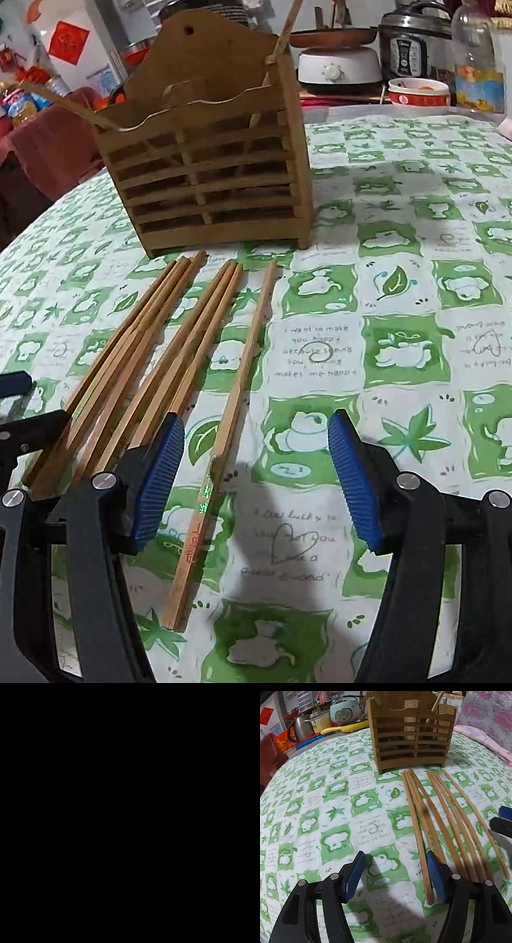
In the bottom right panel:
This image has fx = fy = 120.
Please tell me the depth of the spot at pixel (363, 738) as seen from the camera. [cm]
approx. 34.4 cm
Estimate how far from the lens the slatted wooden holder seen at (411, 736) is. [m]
approx. 0.160 m
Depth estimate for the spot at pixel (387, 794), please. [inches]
approx. 6.8 in
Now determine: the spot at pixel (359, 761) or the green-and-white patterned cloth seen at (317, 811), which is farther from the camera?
the spot at pixel (359, 761)
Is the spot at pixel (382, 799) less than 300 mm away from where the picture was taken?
yes
